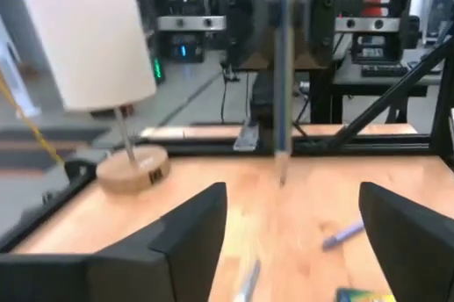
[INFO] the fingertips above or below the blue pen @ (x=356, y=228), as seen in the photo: above
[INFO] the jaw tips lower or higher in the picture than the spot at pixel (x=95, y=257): higher
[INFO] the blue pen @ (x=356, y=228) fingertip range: 0.344 m
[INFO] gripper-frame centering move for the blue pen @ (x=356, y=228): right: 0.117 m and down: 0.200 m
